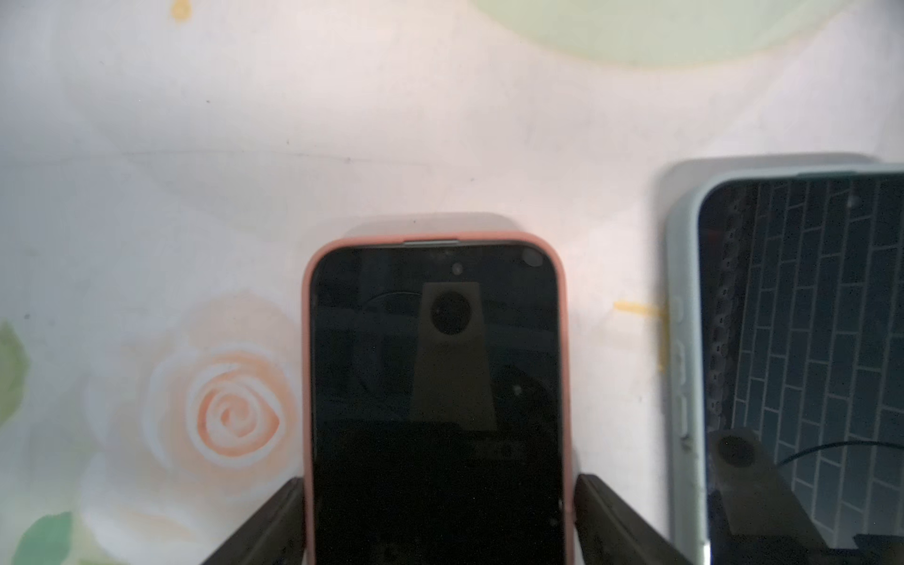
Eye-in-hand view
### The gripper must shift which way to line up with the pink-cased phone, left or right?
right

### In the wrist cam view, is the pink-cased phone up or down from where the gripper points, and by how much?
down: 7 mm

